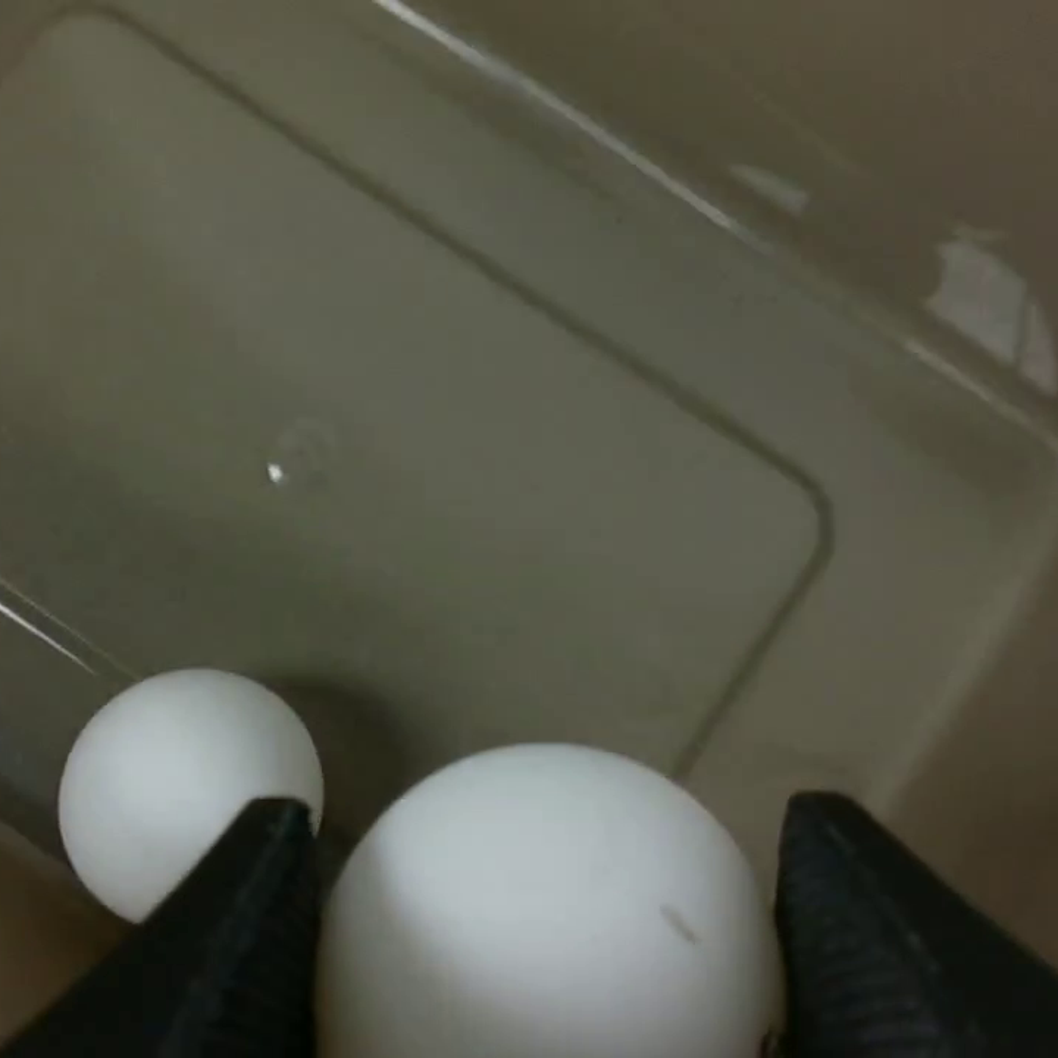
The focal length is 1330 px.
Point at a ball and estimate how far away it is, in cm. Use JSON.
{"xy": [547, 923], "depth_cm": 9.8}
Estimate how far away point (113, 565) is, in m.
0.23
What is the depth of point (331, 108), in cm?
24.8
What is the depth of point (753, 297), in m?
0.24
